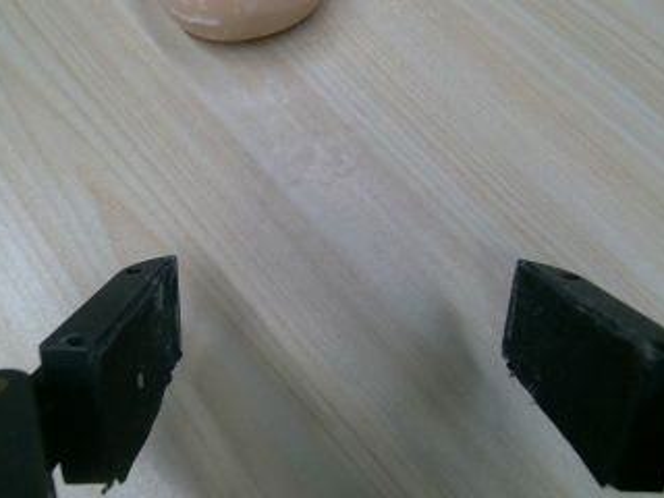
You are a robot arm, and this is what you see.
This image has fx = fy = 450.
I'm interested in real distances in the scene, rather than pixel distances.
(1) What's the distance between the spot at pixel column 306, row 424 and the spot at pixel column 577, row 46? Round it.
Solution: 6 inches
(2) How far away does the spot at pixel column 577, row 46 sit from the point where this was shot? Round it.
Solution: 6 inches
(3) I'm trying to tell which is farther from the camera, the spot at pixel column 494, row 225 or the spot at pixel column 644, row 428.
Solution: the spot at pixel column 494, row 225
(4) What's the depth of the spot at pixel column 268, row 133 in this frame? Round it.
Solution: 5 inches
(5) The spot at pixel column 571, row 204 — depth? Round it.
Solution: 5 inches
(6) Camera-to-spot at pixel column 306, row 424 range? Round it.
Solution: 4 inches
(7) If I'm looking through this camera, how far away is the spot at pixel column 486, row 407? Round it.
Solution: 5 inches
